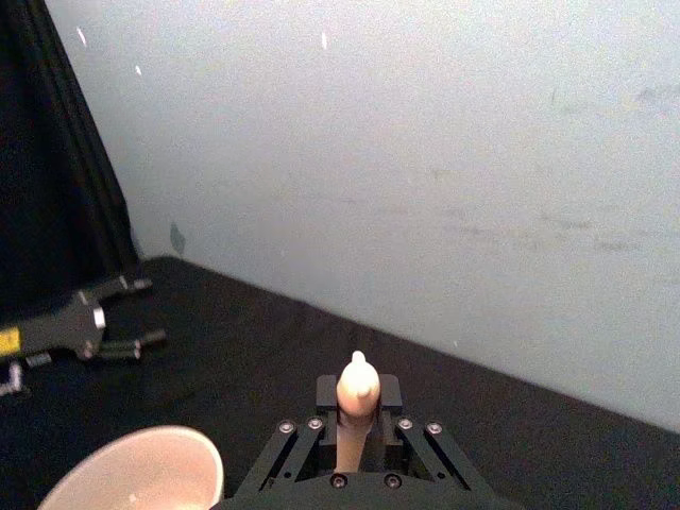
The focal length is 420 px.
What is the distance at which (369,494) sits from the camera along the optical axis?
9.5 centimetres

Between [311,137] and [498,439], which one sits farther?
[311,137]

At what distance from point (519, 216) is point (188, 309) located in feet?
1.706

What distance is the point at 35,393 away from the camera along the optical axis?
1.723 feet

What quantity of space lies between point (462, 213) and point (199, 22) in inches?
17.42

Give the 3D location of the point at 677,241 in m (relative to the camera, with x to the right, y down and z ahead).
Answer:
(0.257, -0.010, 0.314)

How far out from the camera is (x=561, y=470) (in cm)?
34.2

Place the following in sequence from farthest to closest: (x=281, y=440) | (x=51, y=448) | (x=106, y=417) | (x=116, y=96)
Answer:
(x=116, y=96) > (x=106, y=417) > (x=51, y=448) > (x=281, y=440)

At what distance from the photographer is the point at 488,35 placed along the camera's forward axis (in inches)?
13.49

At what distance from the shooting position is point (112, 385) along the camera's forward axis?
1.718 ft

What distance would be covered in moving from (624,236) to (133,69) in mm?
767

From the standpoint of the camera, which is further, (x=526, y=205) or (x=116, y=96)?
(x=116, y=96)

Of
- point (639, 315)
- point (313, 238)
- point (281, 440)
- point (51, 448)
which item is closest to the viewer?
point (281, 440)

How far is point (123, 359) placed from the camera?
0.389 m

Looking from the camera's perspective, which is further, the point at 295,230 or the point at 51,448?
the point at 295,230

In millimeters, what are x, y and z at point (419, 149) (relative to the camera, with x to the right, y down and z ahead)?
(83, -108, 426)

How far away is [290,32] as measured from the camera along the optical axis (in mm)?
473

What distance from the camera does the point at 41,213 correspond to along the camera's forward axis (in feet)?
2.948

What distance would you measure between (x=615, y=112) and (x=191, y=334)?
0.564 metres

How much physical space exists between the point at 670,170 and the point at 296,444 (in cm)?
33.0

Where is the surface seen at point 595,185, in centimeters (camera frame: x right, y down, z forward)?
(20.8, -5.6, 33.5)

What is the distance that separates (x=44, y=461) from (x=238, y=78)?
19.53 inches

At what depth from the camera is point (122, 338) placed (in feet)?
2.076
